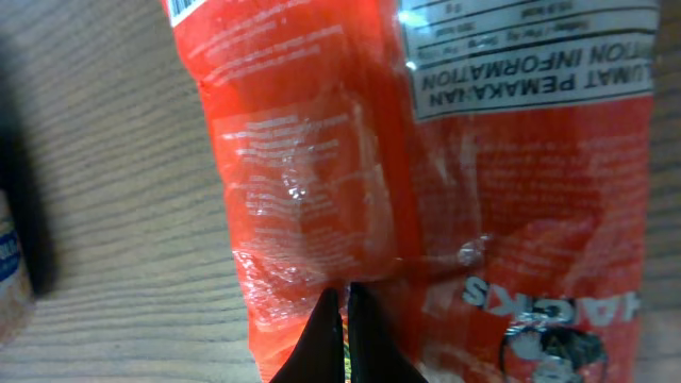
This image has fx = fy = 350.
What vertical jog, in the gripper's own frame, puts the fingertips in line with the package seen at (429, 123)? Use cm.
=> 5.1 up
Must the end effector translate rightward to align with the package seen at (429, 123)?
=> yes
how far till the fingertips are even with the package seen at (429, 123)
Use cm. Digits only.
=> 1.2
